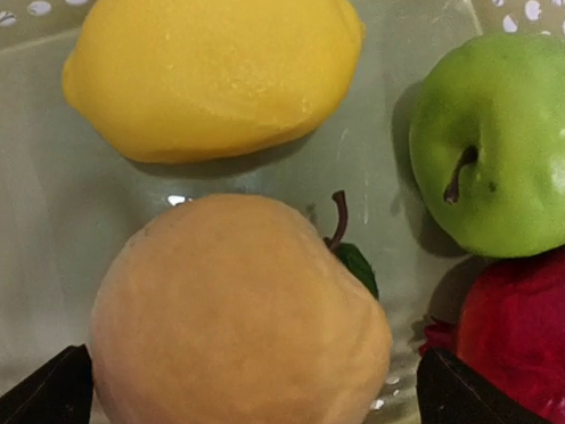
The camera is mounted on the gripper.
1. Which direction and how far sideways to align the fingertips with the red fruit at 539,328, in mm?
Right: 84 millimeters.
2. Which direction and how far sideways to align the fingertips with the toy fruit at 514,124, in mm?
Right: 69 millimeters.
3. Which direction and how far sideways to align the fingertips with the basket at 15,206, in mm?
Left: 91 millimeters.
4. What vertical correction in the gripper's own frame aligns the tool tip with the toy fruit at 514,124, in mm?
Up: 62 millimeters.
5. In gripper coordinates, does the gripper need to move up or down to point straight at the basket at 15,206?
Up.
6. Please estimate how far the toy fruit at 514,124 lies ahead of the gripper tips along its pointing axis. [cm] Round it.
~2 centimeters.
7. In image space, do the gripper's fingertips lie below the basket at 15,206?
Yes.
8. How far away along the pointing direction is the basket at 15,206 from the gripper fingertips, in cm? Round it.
~5 centimeters.
